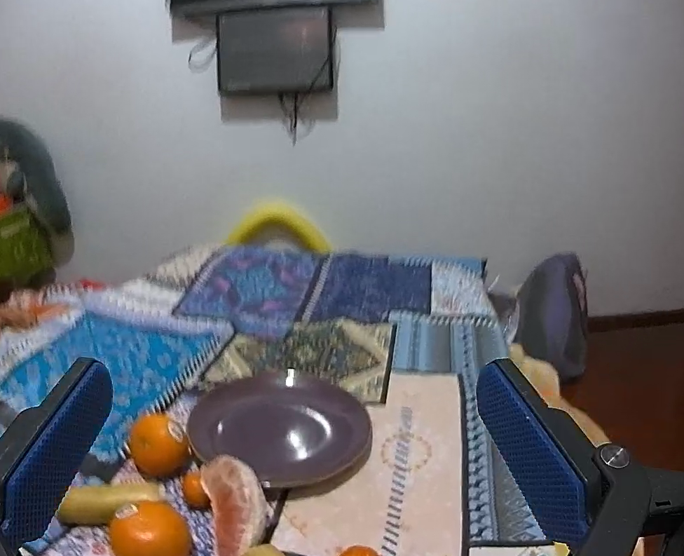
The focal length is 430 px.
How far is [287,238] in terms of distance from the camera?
1561 millimetres

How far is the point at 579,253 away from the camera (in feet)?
5.23

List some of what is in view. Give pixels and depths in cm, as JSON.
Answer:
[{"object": "tiny tangerine", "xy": [194, 488], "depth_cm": 34.2}]

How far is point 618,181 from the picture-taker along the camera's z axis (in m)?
1.48

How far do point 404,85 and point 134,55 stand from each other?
1.00 meters

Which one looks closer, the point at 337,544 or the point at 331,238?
the point at 337,544

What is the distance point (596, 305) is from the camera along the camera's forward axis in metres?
1.69

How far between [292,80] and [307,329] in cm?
96.0

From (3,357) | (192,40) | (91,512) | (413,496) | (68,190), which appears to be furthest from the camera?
(68,190)

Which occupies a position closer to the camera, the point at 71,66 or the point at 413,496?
the point at 413,496

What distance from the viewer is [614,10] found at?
1.21m

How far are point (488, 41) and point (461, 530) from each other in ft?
4.86

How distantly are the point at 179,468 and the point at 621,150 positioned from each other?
5.885ft

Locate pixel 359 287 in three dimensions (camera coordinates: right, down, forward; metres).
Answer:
(0.031, 0.016, 0.757)

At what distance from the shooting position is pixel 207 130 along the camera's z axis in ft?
4.70

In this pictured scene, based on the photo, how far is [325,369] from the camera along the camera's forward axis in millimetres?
575

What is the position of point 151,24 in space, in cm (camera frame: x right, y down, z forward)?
(-67.8, -92.1, 127.4)

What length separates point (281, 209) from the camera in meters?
1.53
